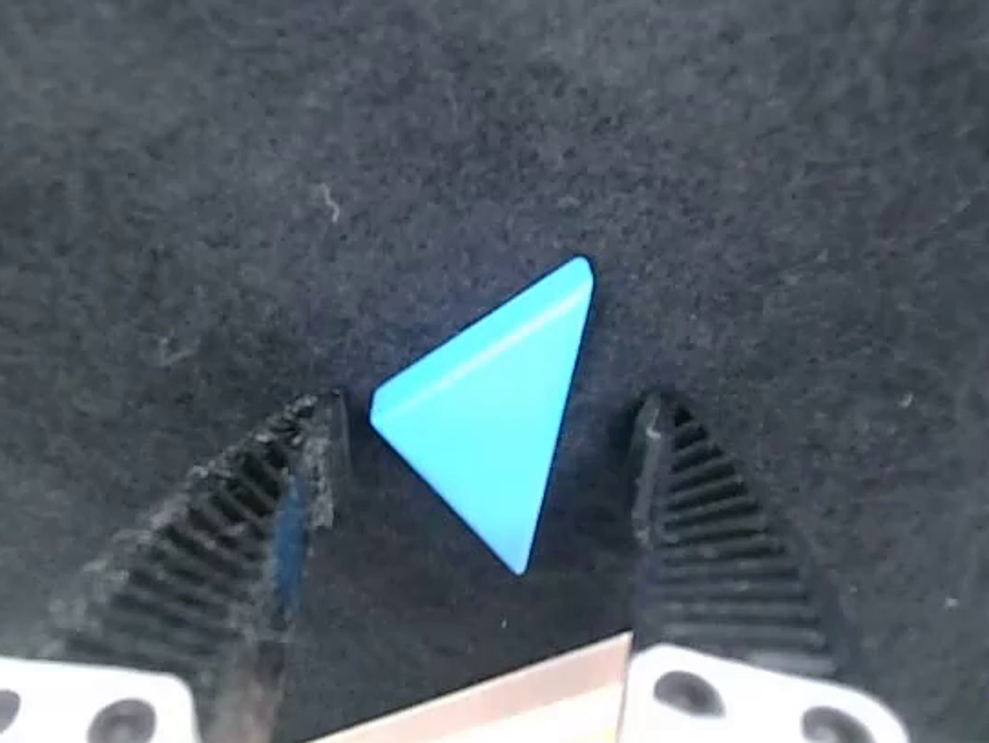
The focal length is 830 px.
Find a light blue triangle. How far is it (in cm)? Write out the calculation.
Pixel: (489, 404)
Edge pixels: (391, 377), (562, 418)
Size in the image = sqrt((562 - 391)**2 + (418 - 377)**2) = 176 px
Physical size ~ 2.6 cm
Distance = focal length * physical size / size in the image = 830 * 2.6 / 176 = 12.3 cm
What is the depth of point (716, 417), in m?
0.13
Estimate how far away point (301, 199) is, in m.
0.11
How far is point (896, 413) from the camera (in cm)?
12.7
